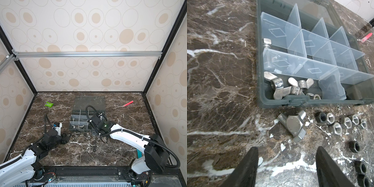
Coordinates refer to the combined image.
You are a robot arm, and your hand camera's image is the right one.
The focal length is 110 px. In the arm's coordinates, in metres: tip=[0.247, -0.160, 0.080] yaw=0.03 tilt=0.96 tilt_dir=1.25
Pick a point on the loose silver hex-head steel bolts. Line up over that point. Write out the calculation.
Loose silver hex-head steel bolts: pixel (294, 123)
Going straight down, the gripper lands at: (264, 149)
Offset right in the picture ≈ 0.034 m
Offset up in the picture ≈ 0.034 m
Picture right, in the arm's axes = (cos(yaw), sin(yaw)) = (cos(0.03), sin(0.03)) = (1.000, 0.030)
Picture up, in the arm's axes = (-sin(yaw), cos(yaw)) = (-0.030, 1.000)
Move = offset right * picture right + offset up * picture up = 0.034 * (1.000, 0.030) + 0.034 * (-0.030, 1.000) = (0.033, 0.035) m
Target = tip + move = (0.247, -0.160) + (0.033, 0.035) = (0.280, -0.125) m
Distance to move = sqrt(0.033^2 + 0.035^2) = 0.048 m
Already lined up (within 0.02 m)? 0.048 >= 0.02, so no
